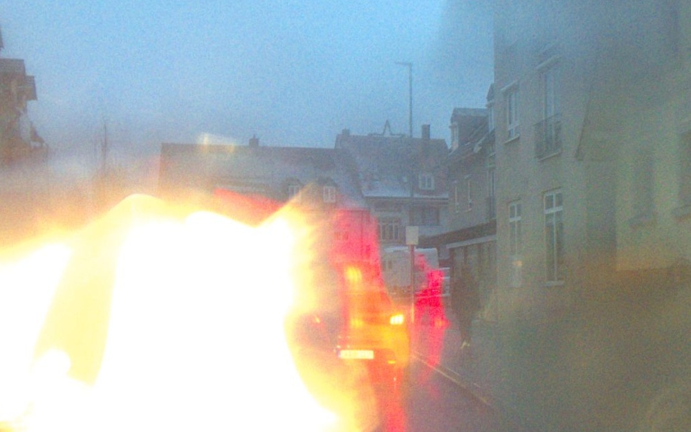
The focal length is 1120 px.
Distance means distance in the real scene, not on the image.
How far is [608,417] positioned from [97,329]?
529 centimetres

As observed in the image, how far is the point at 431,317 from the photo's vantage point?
1589cm

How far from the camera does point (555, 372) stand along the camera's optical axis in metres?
17.1

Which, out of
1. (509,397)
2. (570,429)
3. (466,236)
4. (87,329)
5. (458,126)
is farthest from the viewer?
(458,126)

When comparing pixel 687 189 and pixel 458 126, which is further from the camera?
pixel 458 126

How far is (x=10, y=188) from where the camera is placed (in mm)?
44127

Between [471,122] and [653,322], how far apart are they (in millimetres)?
39675

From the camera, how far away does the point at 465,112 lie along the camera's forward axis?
187 feet

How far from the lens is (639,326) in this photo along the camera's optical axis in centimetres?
1722

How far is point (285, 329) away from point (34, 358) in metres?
7.17

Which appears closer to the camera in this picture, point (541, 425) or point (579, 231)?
point (541, 425)

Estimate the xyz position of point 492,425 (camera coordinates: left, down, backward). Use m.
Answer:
(-1.54, 2.10, -11.62)

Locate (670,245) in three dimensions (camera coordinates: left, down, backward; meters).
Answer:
(-5.47, 0.46, -18.43)

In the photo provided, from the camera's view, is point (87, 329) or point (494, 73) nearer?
point (87, 329)

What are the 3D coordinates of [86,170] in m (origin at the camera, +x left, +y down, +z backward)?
(10.80, -1.77, -48.11)

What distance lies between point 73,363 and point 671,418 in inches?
238

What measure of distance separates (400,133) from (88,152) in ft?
53.7

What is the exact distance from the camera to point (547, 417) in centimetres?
1180

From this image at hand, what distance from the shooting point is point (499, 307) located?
3737 cm

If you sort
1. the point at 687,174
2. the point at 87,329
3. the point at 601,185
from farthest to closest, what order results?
1. the point at 601,185
2. the point at 687,174
3. the point at 87,329

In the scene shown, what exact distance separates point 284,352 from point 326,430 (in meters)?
1.20

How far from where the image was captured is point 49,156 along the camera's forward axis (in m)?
55.3

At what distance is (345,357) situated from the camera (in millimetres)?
15763
